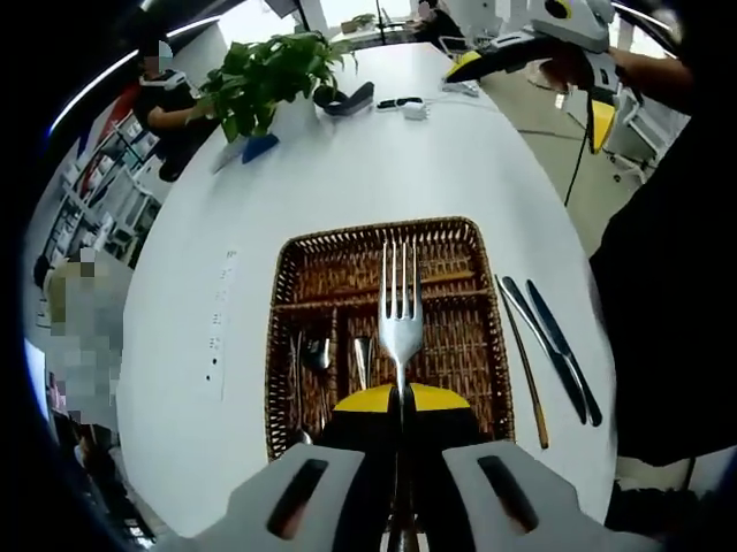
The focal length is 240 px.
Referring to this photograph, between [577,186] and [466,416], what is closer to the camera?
[466,416]

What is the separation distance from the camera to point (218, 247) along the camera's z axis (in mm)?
399

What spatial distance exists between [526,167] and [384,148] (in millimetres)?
284

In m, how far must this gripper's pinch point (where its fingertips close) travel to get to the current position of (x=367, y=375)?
0.15

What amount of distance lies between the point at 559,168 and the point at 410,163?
1596mm

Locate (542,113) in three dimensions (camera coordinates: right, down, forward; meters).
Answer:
(1.523, -1.707, 1.631)

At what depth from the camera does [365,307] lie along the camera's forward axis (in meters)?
0.26

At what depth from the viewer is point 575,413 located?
0.20 metres

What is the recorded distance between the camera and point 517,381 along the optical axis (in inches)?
9.35

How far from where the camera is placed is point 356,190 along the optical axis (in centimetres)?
39.2

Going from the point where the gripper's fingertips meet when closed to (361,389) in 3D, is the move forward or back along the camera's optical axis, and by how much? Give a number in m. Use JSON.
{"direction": "forward", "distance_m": 0.130}

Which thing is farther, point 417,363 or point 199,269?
point 199,269

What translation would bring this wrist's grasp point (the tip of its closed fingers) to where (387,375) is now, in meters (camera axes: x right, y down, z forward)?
(-0.002, 0.053, 0.133)

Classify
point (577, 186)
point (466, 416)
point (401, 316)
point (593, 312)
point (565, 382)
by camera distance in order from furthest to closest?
point (577, 186) > point (593, 312) > point (565, 382) > point (401, 316) > point (466, 416)

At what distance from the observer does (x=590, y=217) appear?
1115 mm

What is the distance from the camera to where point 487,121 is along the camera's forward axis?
0.45m

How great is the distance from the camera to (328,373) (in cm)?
26.5

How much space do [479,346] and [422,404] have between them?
19.4 centimetres

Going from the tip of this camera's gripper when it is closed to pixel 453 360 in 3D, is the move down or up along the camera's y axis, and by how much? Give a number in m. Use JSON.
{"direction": "down", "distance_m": 0.036}

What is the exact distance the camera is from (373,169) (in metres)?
0.41

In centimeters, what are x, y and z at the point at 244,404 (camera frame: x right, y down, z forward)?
(-20.7, 17.1, 26.5)

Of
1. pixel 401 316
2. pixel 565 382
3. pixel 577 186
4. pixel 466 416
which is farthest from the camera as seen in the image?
pixel 577 186

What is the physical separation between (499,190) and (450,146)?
14.5cm

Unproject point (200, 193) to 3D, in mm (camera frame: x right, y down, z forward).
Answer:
(-567, -266, 520)

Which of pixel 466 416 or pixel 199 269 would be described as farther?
pixel 199 269

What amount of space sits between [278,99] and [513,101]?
2.50m

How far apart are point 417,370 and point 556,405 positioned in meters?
0.18
